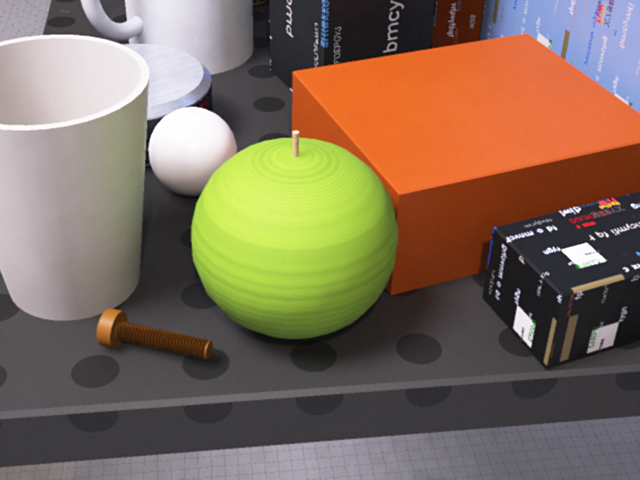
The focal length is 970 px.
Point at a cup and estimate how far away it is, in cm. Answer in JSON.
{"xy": [71, 173], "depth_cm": 35.3}
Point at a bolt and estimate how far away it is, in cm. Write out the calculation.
Location: (148, 336)
Edges: (98, 324), (210, 352)
Span in the image = sqrt((210 - 98)**2 + (352 - 324)**2) = 115 px
Real span ~ 4.6 cm
Depth = focal length * real span / span in the image = 970 * 4.6 / 115 = 38.8 cm
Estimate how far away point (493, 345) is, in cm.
39.5
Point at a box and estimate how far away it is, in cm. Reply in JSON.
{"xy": [471, 143], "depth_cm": 42.1}
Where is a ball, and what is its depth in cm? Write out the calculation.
Location: (190, 149)
Edges: (160, 180), (217, 115)
Span in the image = sqrt((217 - 160)**2 + (180 - 115)**2) = 86 px
Real span ~ 4.1 cm
Depth = focal length * real span / span in the image = 970 * 4.1 / 86 = 46.2 cm
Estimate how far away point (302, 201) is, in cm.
35.1
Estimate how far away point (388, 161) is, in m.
0.408
